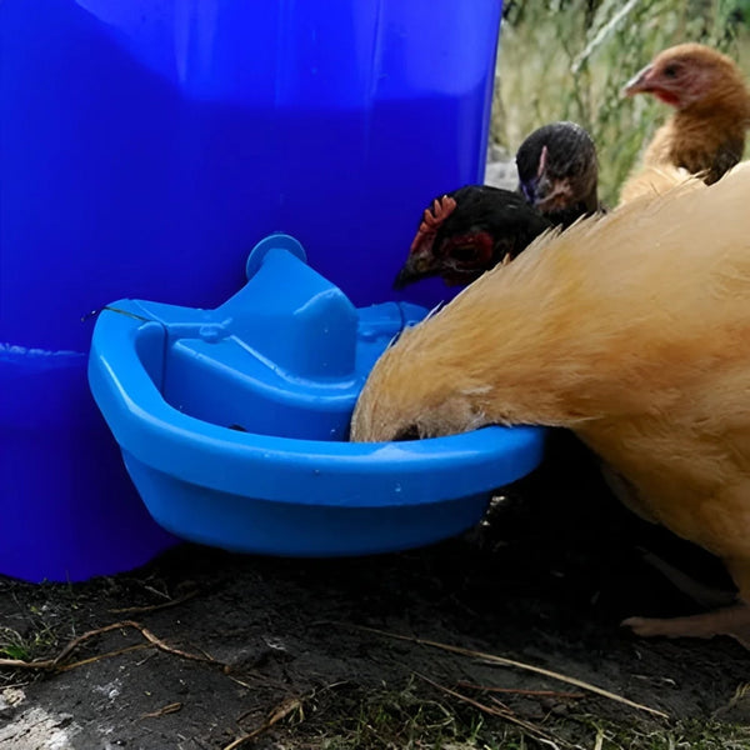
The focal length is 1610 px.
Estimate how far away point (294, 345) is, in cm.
77.6
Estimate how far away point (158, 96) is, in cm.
77.8
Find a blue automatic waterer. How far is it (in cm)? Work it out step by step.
Location: (284, 423)
Opposite edges: (93, 344), (486, 501)
Apparent size = √((486 - 93)² + (501 - 344)²) = 423 px
Real size ≈ 19.5 cm
Depth = focal length × real size / apparent size = 1610 × 19.5 / 423 = 74.2 cm
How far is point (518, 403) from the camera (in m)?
0.744
